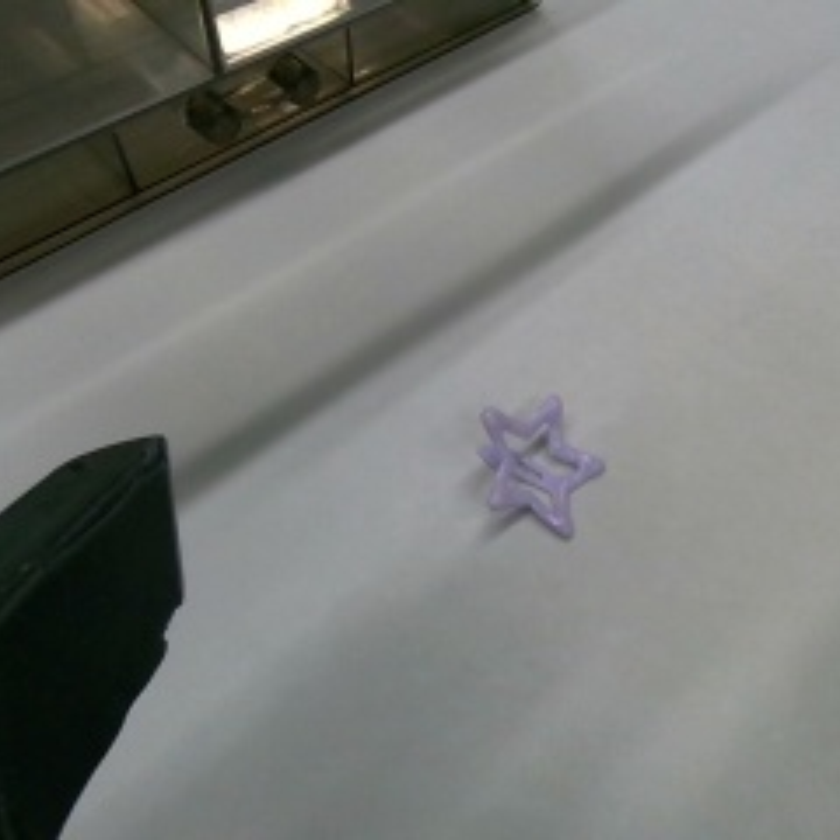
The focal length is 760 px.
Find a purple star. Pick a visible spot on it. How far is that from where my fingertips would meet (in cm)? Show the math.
Where the fingertips would meet: pixel (499, 470), depth ≈ 11.4 cm
Purple star: pixel (533, 488), depth ≈ 15.8 cm
Ahead = object depth - fingertip depth = 15.8 - 11.4 = 4.4 cm
Right of the fingertips ≈ 1.1 cm
Down from the fingertips ≈ 0.7 cm
Total distance = sqrt(ahead^2 + right^2 + down^2) = sqrt(4.4^2 + 1.1^2 + 0.7^2) = 4.6 cm
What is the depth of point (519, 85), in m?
0.235
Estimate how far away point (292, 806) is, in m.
0.125
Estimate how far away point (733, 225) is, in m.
0.202
